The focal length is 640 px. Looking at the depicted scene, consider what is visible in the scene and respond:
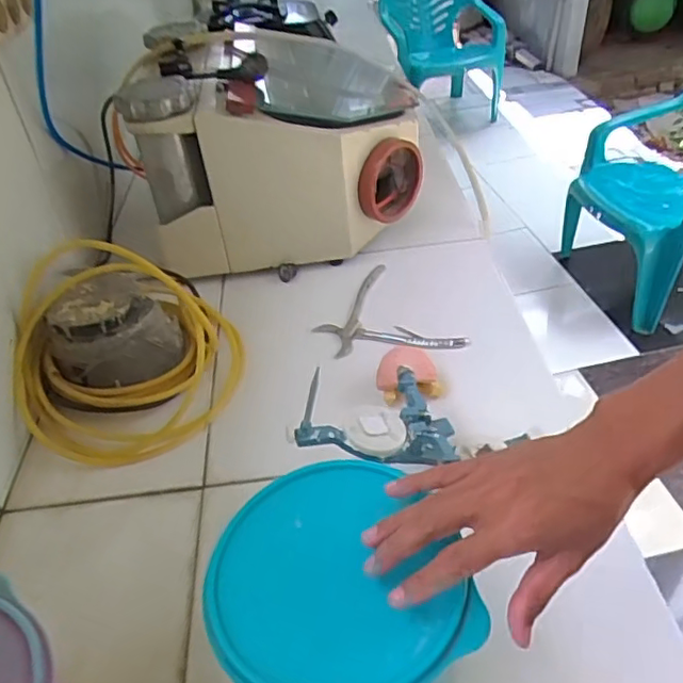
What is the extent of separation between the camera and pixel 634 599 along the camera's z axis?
0.528 m

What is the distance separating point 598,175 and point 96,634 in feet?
6.387

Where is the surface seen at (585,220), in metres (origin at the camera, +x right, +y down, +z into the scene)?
(0.813, -0.405, 2.121)

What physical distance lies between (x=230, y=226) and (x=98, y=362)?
26.9cm

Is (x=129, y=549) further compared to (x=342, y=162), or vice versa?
(x=342, y=162)

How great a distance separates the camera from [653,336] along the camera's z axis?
6.329 feet

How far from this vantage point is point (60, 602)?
1.879ft

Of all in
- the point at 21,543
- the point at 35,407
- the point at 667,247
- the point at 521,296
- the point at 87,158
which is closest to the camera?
the point at 21,543

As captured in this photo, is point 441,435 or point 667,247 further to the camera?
point 667,247

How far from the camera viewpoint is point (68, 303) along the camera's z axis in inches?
28.62

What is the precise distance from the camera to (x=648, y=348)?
6.127 feet

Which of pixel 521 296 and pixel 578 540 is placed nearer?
pixel 578 540

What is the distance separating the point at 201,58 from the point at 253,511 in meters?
0.749

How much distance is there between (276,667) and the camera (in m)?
0.365

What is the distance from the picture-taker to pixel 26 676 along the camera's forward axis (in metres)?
0.374

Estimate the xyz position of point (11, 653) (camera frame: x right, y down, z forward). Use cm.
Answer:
(-19.9, 18.8, 38.4)

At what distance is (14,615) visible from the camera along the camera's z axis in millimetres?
400

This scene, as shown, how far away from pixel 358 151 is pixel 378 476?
19.83 inches

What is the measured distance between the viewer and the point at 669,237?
72.01 inches

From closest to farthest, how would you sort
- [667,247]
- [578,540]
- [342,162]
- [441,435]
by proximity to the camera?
[578,540], [441,435], [342,162], [667,247]

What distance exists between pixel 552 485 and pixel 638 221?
5.505ft

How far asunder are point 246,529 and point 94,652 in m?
0.219

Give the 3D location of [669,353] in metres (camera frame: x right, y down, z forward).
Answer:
(0.973, 0.035, 1.886)
